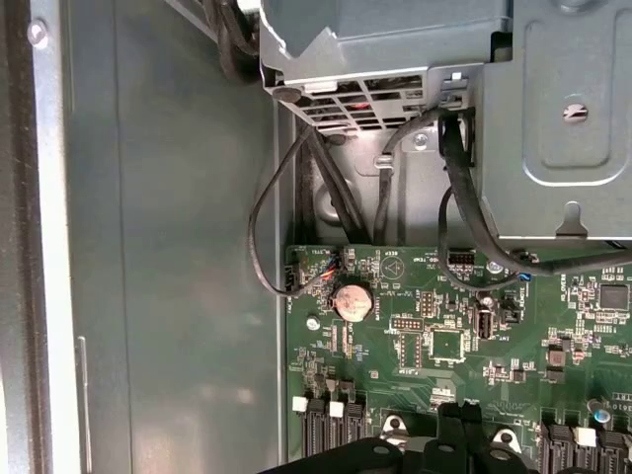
How far is pixel x=440, y=139 from where the picture was taken? Roughly is fine. Tell me briefly.
14 centimeters, roughly.

Compare the depth of pixel x=242, y=308 and pixel x=348, y=134. Which is farther? Tell me briefly.
Pixel x=348, y=134 is further.

Pixel x=282, y=178 from pixel x=78, y=100, distance? Roughly is fine. Tell me briefly.
Best guess: 12 centimeters.

Under 34 centimeters from the camera, pixel x=282, y=178? True or false?
True

how far away is pixel x=439, y=457 from the camera in this shot
Roughly is fine. Tell me briefly.
Roughly 10 centimeters from the viewpoint.

